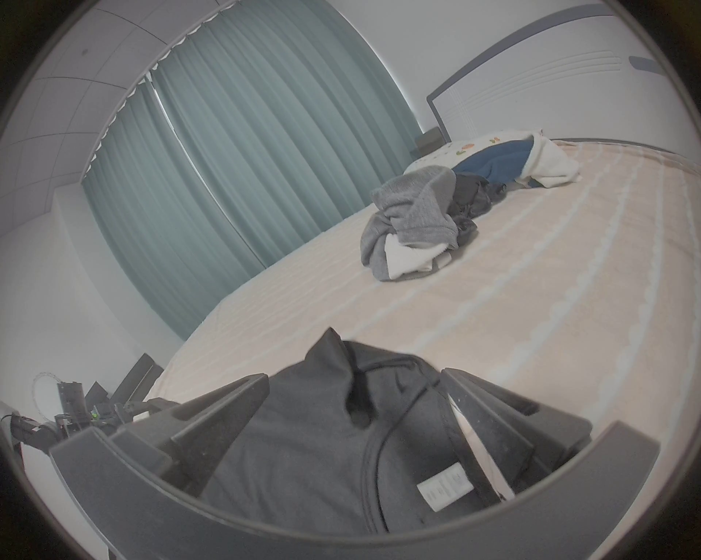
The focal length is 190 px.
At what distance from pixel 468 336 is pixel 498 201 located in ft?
1.138

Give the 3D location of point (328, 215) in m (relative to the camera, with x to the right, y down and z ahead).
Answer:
(-0.165, -0.512, 1.441)

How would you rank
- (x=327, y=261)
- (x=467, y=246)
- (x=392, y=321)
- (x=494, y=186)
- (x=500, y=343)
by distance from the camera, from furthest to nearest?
(x=327, y=261)
(x=494, y=186)
(x=467, y=246)
(x=392, y=321)
(x=500, y=343)

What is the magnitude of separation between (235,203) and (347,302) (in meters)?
1.501

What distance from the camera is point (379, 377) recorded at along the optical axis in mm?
171

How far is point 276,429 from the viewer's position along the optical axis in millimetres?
171

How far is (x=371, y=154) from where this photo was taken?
1.298 m

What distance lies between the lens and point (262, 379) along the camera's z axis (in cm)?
8.3

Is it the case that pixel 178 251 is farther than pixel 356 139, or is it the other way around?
pixel 178 251

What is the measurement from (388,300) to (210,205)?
1718mm

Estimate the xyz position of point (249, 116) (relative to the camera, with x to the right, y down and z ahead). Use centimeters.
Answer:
(-76.2, -124.0, 104.2)

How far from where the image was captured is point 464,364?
0.461 ft

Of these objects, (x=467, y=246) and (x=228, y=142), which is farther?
(x=228, y=142)

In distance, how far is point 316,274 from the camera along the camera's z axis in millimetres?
544

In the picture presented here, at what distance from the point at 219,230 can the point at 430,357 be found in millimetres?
1776

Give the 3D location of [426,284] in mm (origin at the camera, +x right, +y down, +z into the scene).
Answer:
(107, 6, 253)

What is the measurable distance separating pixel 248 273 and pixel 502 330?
1.777 metres

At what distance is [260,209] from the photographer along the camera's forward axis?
136.6cm

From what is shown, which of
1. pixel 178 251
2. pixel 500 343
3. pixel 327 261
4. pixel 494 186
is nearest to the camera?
pixel 500 343

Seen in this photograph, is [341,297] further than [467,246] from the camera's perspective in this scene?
Yes

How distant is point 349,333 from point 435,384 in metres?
0.141

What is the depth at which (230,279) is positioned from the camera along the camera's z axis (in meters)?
1.578

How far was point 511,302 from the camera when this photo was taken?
0.156 meters
